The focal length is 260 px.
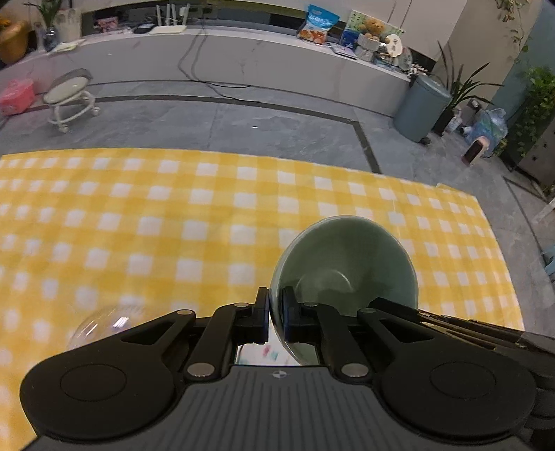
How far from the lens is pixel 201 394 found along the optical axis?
4.9 cm

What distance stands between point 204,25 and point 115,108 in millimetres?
718

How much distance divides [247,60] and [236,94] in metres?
0.221

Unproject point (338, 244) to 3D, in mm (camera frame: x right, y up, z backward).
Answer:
(43, -13, -180)

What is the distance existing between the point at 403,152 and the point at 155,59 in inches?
60.36

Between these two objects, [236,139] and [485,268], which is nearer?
[485,268]

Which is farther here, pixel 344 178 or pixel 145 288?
pixel 344 178

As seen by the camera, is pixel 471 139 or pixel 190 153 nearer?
pixel 190 153

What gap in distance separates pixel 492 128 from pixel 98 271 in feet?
8.349

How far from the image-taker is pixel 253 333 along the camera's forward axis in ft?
0.313

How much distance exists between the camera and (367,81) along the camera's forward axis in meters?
1.370

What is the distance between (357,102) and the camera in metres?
1.496

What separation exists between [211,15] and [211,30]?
0.563ft

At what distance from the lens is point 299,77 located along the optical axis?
136.4 centimetres

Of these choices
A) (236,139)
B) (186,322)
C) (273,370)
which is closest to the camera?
(273,370)

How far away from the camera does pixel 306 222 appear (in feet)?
1.237

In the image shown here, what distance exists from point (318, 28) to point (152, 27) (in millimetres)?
998

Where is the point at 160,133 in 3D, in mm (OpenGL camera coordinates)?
(-513, 405, -1023)

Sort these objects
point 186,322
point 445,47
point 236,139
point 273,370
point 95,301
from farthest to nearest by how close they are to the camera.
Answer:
point 445,47
point 236,139
point 95,301
point 186,322
point 273,370

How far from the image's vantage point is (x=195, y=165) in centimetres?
39.7

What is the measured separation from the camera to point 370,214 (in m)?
0.414

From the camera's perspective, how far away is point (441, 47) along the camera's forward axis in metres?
1.267

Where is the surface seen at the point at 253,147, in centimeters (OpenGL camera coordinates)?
(-10.3, 32.9, -107.4)
